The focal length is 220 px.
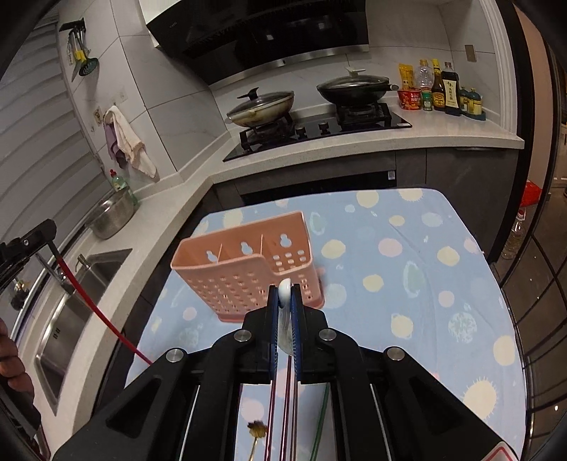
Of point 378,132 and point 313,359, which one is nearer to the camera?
point 313,359

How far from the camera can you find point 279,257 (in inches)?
12.86

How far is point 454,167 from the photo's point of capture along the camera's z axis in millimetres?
595

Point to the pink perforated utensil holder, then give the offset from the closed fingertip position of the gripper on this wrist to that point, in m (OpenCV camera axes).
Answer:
(245, 270), offset (-0.048, 0.001, 0.126)

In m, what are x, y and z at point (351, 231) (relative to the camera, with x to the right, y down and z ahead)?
(0.134, -0.015, 0.431)

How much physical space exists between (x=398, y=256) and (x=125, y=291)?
1.896ft

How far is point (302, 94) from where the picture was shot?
1.017 metres

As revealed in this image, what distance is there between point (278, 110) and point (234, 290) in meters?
0.789

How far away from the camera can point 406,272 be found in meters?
0.322

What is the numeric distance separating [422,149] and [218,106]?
112.4 centimetres

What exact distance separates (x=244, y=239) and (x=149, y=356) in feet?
1.005

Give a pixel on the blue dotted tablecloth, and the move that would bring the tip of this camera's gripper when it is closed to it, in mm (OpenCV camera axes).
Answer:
(408, 270), offset (204, 16, 194)

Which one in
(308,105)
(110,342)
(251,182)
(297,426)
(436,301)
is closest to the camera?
(297,426)

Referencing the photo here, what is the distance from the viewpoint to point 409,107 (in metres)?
0.803

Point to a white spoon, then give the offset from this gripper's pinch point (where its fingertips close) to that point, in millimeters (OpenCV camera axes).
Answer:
[284,312], offset (-1, 5, -11)

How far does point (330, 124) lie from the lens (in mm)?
833

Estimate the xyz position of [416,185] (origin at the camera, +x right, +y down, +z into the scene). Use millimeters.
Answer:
(481, -194, 687)

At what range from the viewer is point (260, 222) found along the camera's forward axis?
11.33 inches

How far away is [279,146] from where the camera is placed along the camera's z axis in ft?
2.535

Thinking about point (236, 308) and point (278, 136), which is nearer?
point (236, 308)
